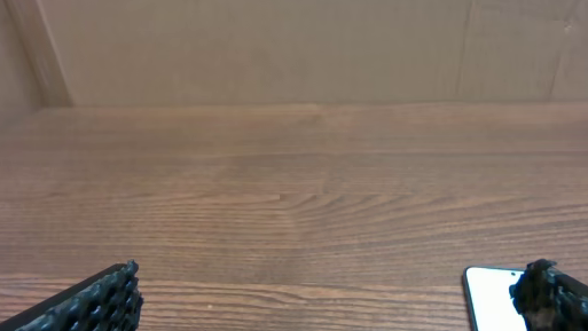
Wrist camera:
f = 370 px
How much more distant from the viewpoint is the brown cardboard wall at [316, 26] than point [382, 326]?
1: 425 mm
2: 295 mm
2
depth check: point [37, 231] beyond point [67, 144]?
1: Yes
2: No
2
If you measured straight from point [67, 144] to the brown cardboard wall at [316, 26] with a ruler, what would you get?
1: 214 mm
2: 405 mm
2
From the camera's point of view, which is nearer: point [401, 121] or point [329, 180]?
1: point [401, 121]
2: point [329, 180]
2
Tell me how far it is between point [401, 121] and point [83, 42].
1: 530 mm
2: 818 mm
1
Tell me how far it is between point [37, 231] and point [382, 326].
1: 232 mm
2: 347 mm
2
